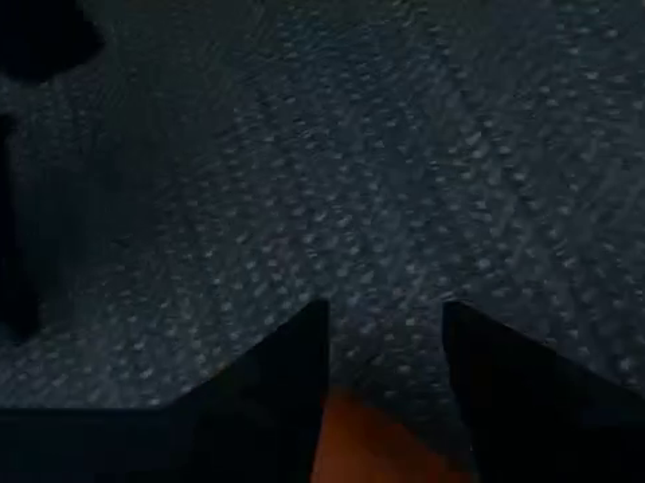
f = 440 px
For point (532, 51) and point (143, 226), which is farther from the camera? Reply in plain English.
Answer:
The more distant is point (143, 226).
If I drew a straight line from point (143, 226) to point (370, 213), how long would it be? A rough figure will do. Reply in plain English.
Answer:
I get 0.09 meters.
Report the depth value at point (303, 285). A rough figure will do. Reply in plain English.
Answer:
The camera is 0.15 meters from point (303, 285).
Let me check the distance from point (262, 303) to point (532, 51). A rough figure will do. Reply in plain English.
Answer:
roughly 0.12 meters
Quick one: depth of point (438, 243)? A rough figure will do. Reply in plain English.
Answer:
It's 0.14 meters away.
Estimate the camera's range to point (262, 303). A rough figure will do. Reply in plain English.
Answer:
It's about 0.15 meters away.
